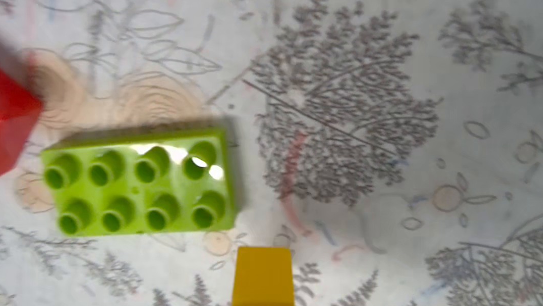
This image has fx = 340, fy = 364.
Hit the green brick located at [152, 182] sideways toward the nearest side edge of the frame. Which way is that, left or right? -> left
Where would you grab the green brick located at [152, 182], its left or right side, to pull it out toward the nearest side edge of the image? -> left
